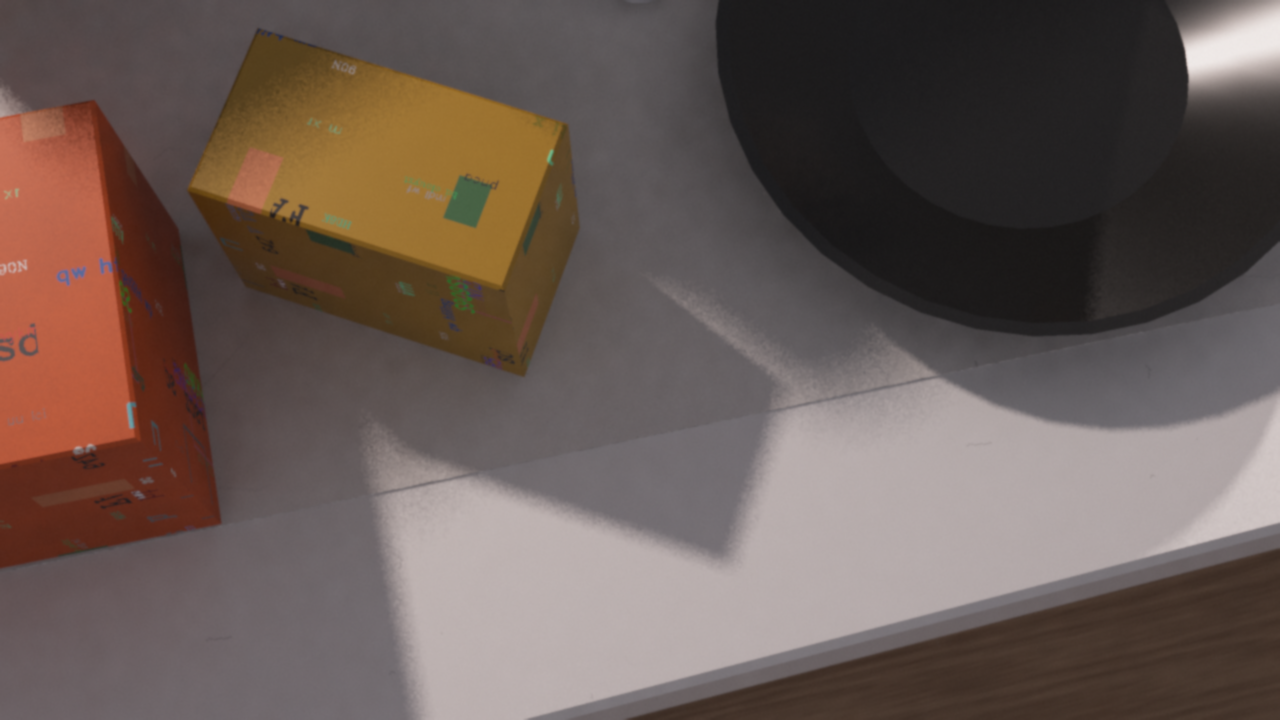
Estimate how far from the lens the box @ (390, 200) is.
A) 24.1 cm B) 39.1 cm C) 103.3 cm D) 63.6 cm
B
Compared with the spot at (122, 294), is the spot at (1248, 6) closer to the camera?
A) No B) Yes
A
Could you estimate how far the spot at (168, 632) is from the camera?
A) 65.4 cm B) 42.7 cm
B
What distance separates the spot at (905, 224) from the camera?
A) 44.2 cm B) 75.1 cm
A
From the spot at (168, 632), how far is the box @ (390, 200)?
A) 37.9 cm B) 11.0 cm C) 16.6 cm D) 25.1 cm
B
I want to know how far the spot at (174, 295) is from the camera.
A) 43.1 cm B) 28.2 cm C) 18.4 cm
A
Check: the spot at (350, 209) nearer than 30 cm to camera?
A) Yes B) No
B
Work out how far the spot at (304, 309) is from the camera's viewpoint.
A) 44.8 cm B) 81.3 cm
A
